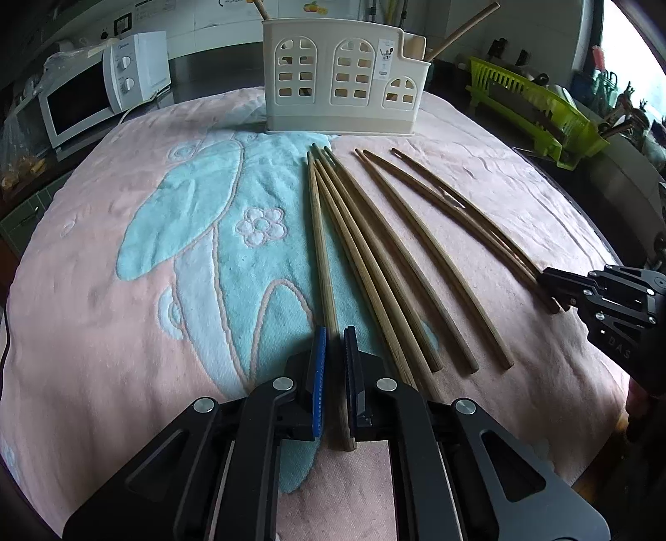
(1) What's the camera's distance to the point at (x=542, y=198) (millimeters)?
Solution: about 256 millimeters
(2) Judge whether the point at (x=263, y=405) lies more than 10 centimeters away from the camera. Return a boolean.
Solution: false
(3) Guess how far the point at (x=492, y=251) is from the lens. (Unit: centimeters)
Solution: about 18.0 centimeters
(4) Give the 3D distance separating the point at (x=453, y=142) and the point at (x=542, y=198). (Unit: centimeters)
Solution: about 15.1 centimeters
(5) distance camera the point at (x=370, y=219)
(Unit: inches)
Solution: about 7.3 inches
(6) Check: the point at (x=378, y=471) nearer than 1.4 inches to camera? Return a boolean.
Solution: false
